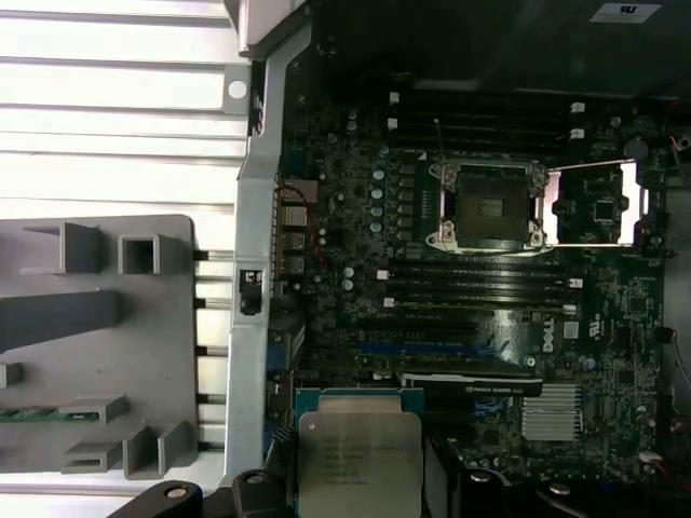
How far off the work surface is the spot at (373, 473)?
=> It's 8.3 inches up.
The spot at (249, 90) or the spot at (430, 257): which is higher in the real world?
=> It's the spot at (249, 90).
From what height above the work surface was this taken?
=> It's 13.9 inches up.
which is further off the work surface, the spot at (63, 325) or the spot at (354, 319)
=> It's the spot at (63, 325).
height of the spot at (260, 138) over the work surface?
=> It's 6.0 inches up.
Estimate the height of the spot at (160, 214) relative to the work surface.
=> It's 0.0 inches up.
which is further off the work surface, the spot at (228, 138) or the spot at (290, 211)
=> It's the spot at (290, 211).
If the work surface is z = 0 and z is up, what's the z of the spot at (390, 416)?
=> It's 8.3 inches up.
